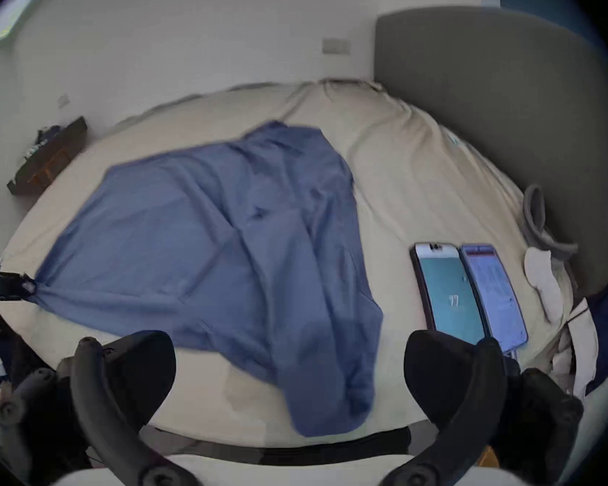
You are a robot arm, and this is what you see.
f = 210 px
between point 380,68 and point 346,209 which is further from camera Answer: point 380,68
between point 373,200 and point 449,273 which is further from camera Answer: point 373,200
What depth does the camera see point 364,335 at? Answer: approx. 0.178 m
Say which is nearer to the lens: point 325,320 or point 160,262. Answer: point 325,320
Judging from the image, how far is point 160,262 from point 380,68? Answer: approx. 1.400 m
